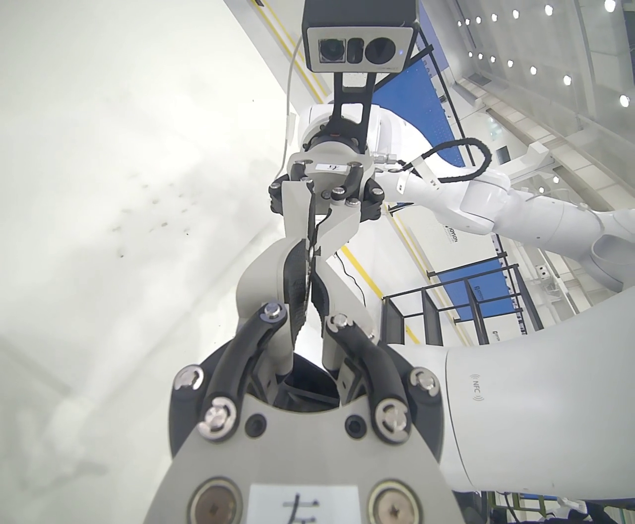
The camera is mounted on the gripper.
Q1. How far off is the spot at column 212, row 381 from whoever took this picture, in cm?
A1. 7 cm or so.

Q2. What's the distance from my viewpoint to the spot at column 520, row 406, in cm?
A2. 28 cm.

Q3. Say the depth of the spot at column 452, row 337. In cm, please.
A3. 432 cm, roughly.

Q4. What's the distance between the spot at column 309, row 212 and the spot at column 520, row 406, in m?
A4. Approximately 0.37 m.

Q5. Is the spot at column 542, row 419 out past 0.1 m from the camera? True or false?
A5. true

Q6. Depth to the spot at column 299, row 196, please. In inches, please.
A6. 6 in, roughly.

